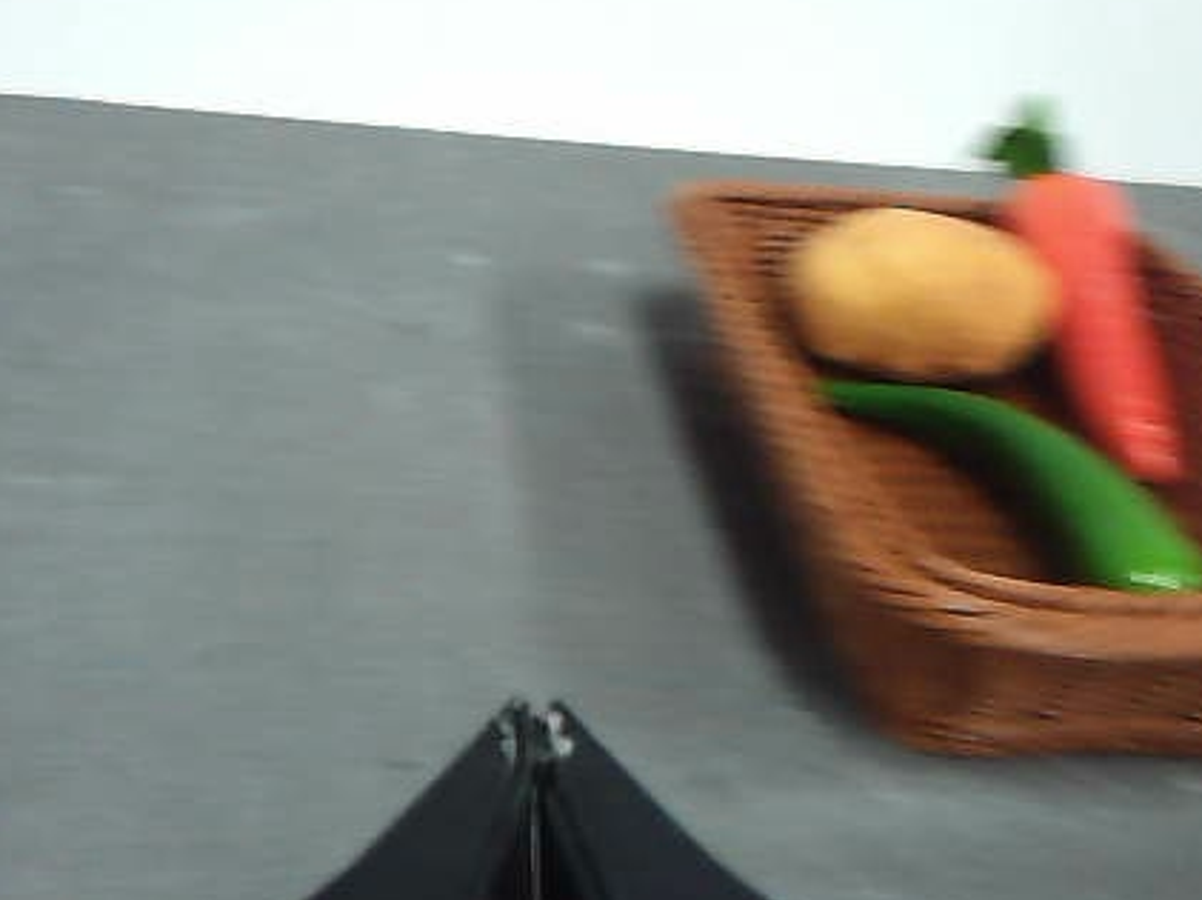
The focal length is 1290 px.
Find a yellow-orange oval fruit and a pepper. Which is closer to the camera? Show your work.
Yellow-orange oval fruit: pixel (920, 290), depth: about 45.4 cm
Pepper: pixel (1046, 472), depth: about 38.0 cm
Compare the depths: 38.0 < 45.4
Answer: pepper
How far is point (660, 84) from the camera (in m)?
0.742
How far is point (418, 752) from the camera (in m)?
0.300
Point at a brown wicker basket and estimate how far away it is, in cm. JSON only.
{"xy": [1029, 658], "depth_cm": 28.0}
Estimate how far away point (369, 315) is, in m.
0.506
